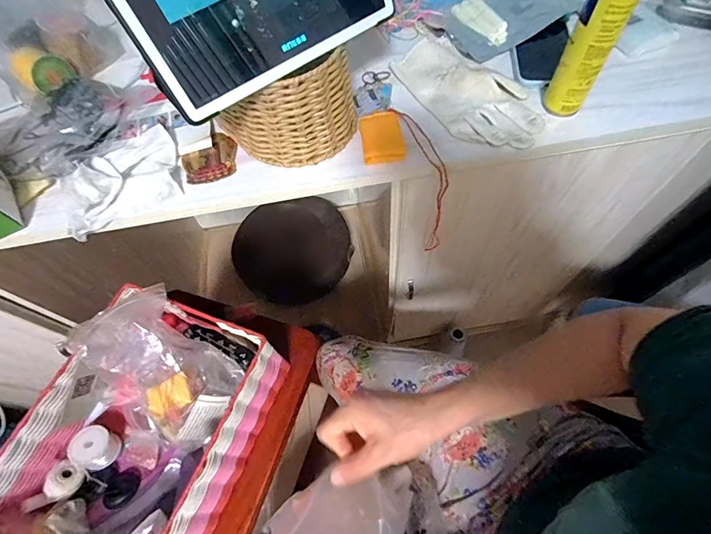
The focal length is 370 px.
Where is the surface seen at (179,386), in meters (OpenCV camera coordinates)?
(-0.248, 0.169, 0.525)

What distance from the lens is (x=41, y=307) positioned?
2.086 ft

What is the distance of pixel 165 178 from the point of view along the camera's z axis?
41.9cm

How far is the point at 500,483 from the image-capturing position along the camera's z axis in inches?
18.42

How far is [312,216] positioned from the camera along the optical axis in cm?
117.7

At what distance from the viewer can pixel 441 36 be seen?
0.52 m

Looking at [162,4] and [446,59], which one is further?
[446,59]

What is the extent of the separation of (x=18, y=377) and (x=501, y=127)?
42.26 inches

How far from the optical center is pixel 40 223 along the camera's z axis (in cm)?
41.8

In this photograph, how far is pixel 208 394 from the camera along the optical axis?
51.9cm

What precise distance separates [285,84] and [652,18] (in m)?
0.54

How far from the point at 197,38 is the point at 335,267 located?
0.92 metres

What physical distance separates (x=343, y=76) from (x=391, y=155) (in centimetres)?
9.9

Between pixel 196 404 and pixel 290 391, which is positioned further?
pixel 290 391

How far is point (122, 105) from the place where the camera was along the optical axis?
0.49 metres

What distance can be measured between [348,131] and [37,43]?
1.496 ft

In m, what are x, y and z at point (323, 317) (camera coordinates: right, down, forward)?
(-0.101, 0.164, 1.196)

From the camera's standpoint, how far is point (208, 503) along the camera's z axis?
1.646ft

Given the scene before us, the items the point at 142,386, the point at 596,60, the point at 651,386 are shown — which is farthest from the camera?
the point at 142,386

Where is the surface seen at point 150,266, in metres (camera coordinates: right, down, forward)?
(-0.536, -0.002, 0.970)

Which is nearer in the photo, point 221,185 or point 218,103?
point 218,103

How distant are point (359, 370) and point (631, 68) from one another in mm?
569

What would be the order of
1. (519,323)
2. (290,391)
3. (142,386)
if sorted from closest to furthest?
(142,386) → (290,391) → (519,323)
